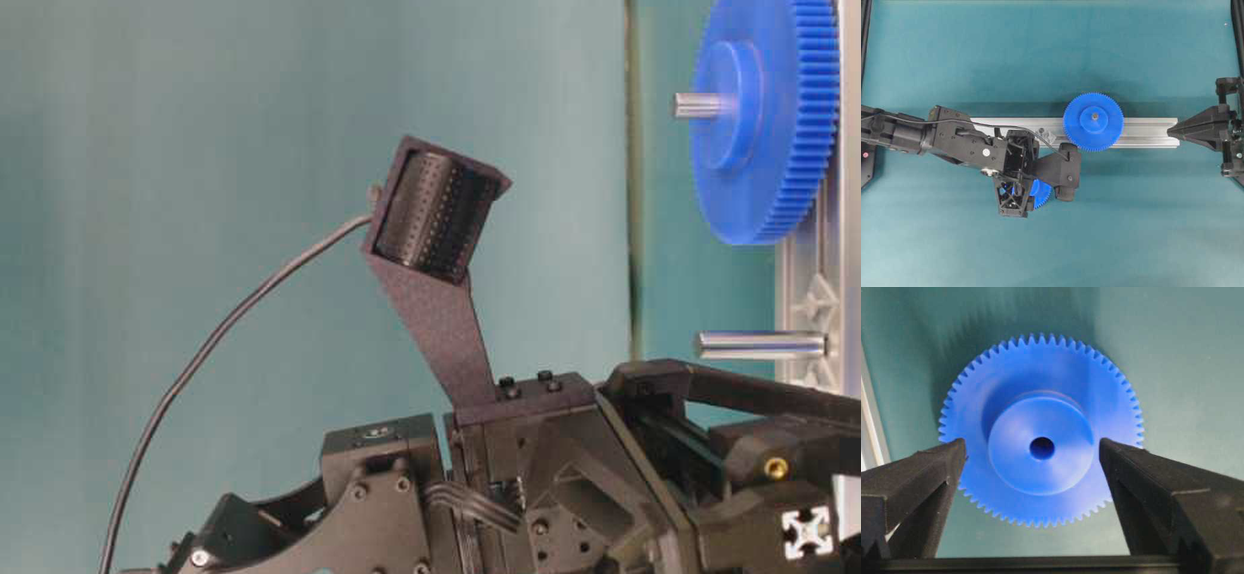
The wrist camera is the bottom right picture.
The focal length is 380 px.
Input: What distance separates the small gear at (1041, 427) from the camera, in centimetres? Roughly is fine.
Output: It's about 18cm away.
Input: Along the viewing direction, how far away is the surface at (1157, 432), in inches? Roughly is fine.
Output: Looks like 8in.
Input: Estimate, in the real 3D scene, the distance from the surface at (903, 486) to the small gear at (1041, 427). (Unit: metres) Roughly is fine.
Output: approx 0.08m
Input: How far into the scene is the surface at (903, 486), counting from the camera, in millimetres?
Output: Around 108mm.
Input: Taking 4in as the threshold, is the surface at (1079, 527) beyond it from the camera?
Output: Yes.
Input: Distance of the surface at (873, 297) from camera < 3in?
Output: No.
